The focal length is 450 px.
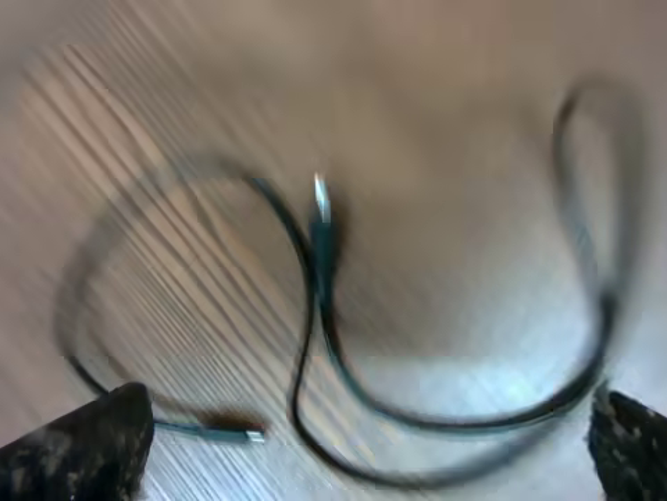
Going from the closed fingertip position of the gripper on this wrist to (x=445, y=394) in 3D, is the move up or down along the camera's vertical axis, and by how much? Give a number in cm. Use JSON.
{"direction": "down", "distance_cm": 3.5}

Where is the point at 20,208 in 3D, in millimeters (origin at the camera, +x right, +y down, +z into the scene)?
(-160, -22, 246)

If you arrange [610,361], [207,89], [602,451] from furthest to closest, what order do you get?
[207,89]
[610,361]
[602,451]

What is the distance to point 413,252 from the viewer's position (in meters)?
0.22

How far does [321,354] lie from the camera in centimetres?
22.1

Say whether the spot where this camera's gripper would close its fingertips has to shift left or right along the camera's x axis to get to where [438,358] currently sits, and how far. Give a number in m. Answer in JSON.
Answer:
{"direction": "right", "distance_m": 0.042}

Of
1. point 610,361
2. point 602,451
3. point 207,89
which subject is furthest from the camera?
point 207,89

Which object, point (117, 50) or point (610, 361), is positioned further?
point (117, 50)

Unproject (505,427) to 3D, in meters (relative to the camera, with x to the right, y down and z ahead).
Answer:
(0.082, 0.085, 0.208)

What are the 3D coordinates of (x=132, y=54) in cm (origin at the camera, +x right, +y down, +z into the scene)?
(-10.1, -9.9, 23.9)

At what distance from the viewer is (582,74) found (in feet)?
0.67

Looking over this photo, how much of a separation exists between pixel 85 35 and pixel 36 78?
0.03m

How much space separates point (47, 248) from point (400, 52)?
204 millimetres

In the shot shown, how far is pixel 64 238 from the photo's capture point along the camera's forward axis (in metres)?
0.24

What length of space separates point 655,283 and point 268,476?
0.683 ft

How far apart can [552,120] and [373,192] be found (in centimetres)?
9.3

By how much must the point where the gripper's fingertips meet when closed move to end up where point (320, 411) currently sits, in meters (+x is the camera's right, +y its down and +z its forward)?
(-0.014, 0.044, 0.126)

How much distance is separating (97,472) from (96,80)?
21.6 centimetres

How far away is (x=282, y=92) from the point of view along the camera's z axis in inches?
8.94

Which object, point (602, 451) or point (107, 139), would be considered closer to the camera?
point (602, 451)

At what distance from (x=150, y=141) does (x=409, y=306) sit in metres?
0.15

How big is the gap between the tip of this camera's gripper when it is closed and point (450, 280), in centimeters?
12.9

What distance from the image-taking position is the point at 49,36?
0.804 feet

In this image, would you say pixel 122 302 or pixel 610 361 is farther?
pixel 122 302

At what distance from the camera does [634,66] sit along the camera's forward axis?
20.1cm

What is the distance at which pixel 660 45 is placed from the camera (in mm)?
200

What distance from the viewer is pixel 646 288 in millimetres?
199
